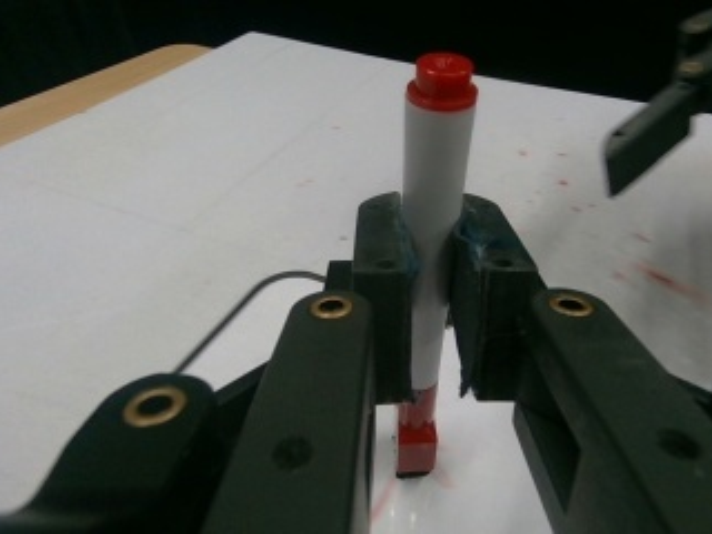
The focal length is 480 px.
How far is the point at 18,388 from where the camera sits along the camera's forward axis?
7.04 inches

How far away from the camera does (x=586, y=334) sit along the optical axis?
0.066 meters

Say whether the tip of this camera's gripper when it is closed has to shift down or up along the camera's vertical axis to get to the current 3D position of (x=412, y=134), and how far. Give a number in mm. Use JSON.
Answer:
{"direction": "up", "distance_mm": 19}

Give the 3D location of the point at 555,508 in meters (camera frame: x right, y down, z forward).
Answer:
(0.029, 0.036, 0.068)

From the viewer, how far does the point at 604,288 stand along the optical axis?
211mm

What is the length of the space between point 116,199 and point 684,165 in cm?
34.3

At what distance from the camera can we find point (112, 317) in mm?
204

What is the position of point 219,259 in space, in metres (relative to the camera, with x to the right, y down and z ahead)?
(-0.063, -0.004, 0.230)

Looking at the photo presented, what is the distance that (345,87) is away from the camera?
0.390 meters

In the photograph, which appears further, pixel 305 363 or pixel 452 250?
pixel 452 250

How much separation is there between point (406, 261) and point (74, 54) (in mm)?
2227

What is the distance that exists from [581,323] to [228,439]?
5.2 centimetres

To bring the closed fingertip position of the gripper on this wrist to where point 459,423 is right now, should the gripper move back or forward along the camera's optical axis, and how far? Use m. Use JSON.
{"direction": "forward", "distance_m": 0.052}

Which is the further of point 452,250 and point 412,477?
point 412,477

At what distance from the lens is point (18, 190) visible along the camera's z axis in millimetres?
276

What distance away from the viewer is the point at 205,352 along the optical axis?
185 millimetres

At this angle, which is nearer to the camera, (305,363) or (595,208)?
(305,363)

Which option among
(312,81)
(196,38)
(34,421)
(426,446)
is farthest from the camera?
(196,38)

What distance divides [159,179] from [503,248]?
0.246m

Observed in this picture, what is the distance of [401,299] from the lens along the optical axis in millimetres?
80

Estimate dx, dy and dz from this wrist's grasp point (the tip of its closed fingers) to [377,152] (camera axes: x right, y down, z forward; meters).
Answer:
(0.000, -0.069, 0.202)

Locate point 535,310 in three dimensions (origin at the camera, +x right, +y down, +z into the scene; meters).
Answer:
(0.028, 0.007, 0.072)

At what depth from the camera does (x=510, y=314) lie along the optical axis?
8.0 cm

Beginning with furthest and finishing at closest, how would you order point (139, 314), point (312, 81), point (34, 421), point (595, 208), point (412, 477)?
point (312, 81)
point (595, 208)
point (139, 314)
point (34, 421)
point (412, 477)

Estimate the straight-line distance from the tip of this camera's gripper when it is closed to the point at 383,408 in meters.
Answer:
0.080

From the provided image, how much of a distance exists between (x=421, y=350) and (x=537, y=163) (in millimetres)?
232

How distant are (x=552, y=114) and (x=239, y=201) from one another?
0.242m
